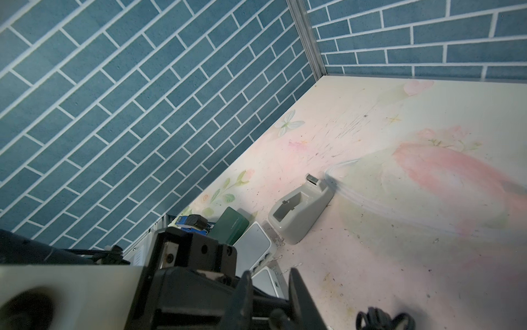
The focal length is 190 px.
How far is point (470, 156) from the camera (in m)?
0.27
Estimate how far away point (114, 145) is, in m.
0.51
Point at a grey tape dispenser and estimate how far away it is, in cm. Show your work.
Location: (302, 211)
Edge pixels: (277, 232), (327, 183)
Apparent size = √((327 - 277)² + (232 - 183)²) = 70 px
Real size ≈ 12.1 cm
Depth = focal length · real size / apparent size = 190 · 12.1 / 70 = 32.8 cm
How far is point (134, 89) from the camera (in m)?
0.48
